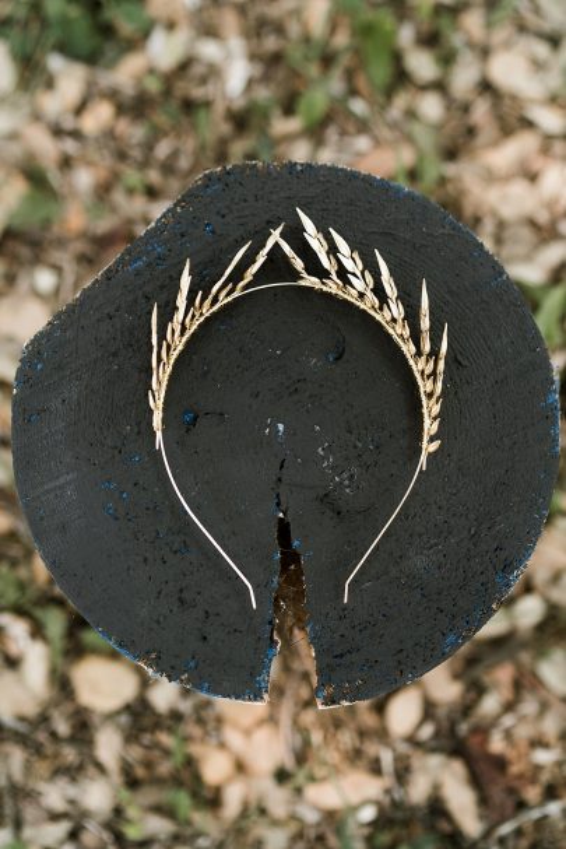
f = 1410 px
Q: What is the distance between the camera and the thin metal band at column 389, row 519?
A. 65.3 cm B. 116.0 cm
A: A.
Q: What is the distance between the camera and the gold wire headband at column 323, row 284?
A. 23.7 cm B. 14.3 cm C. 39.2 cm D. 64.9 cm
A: D.
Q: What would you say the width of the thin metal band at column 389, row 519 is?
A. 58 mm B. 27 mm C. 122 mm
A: C.
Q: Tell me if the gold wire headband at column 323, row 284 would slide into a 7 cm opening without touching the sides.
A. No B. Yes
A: A.
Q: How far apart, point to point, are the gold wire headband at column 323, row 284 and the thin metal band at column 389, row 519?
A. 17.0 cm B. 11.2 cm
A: B.
